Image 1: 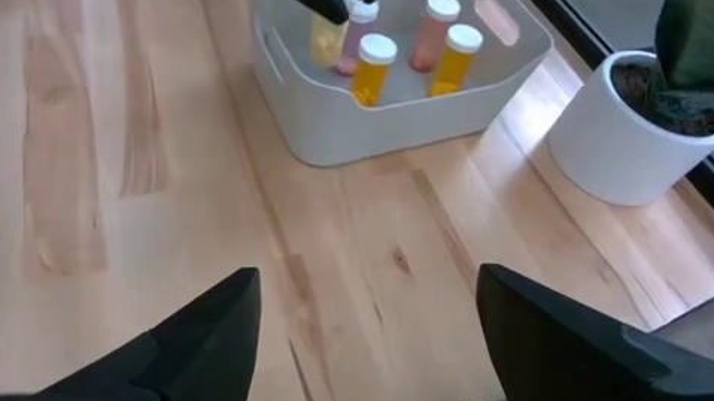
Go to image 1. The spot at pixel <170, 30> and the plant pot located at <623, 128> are three hundred fifty-three millimetres apart.
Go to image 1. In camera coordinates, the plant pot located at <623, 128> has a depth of three hundred thirty-nine millimetres.
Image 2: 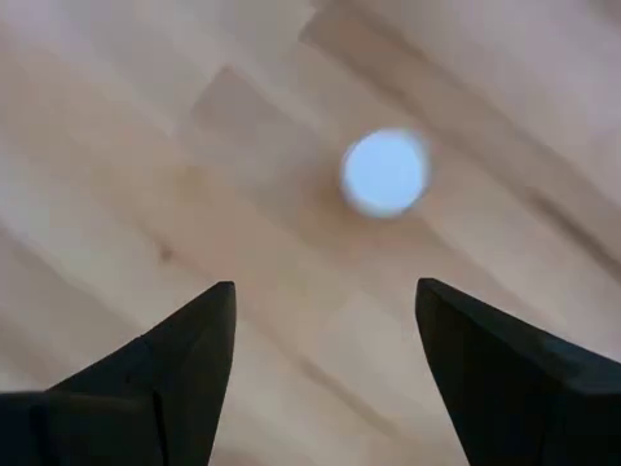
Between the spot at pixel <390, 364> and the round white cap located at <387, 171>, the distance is one hundred seventeen millimetres.
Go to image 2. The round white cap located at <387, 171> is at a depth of one hundred thirty-seven millimetres.
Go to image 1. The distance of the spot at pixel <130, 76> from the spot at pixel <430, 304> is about two hundred seventy-three millimetres.
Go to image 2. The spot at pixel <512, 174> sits one hundred ninety-one millimetres from the camera.
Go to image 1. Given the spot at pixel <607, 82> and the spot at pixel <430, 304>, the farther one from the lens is the spot at pixel <607, 82>.
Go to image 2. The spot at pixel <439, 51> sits one hundred eighty-three millimetres from the camera.
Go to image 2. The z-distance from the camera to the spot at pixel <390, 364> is two hundred fourteen millimetres.
